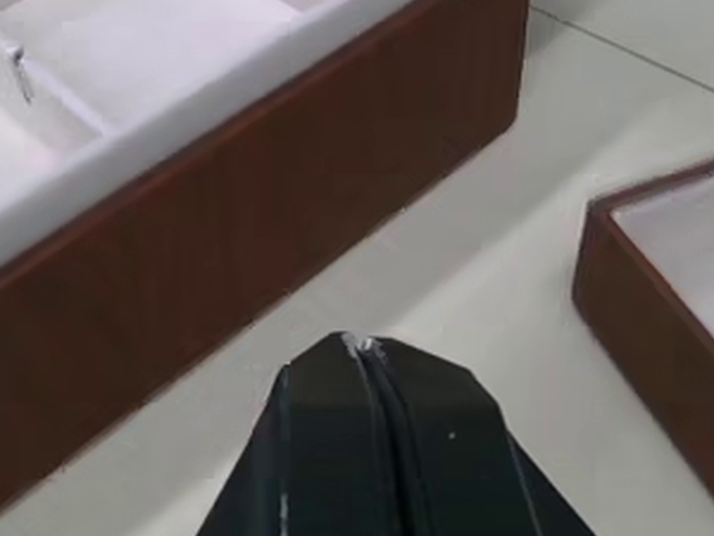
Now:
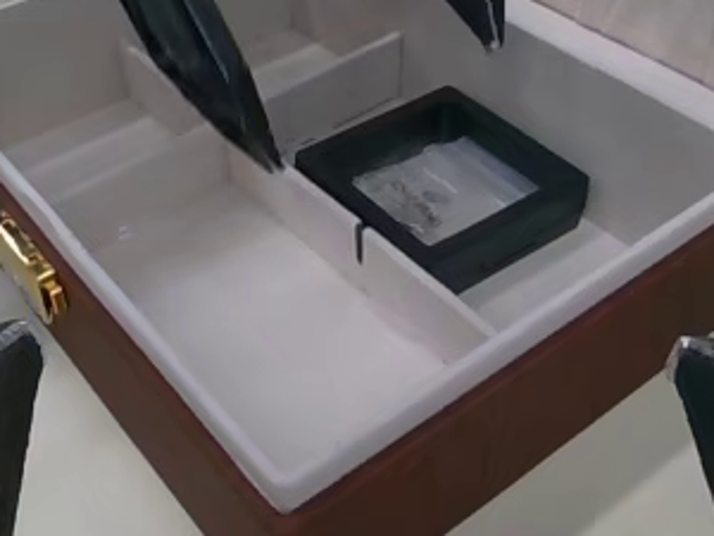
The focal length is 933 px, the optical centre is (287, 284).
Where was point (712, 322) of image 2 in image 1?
[478, 137]
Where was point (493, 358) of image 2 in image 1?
[78, 190]
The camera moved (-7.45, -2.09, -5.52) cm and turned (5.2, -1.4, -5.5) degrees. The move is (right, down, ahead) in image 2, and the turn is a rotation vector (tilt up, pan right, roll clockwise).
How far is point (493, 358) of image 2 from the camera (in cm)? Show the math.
Same point in image 1: (78, 190)
Lens distortion: small
Without the rotation = (78, 190) rotated by (-5.2, 1.4, 5.5) degrees = (109, 257)
Shift in x = 109 − 493 = -384 px
Pixels from centre = 109 − 287 = -178 px
Depth = (focal length × move right − pixels from centre × move ahead) ÷ shift = (933 × (-7.45) − (-178) × (-5.52)) ÷ (-384) = (-6950.85 − 982.56) ÷ (-384) = -7933.41 ÷ (-384) = 20.7 cm
